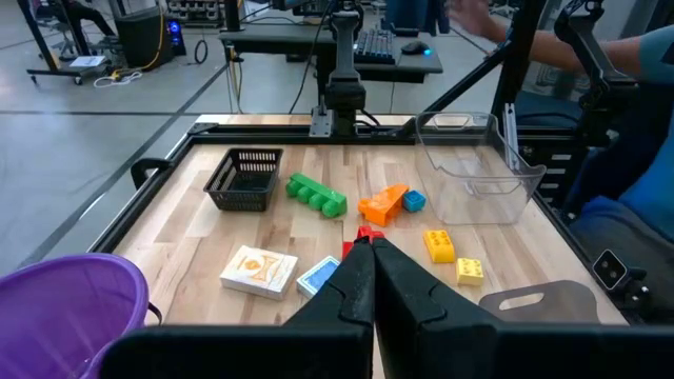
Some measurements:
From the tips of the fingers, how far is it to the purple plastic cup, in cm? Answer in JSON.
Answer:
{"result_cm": 38.7}
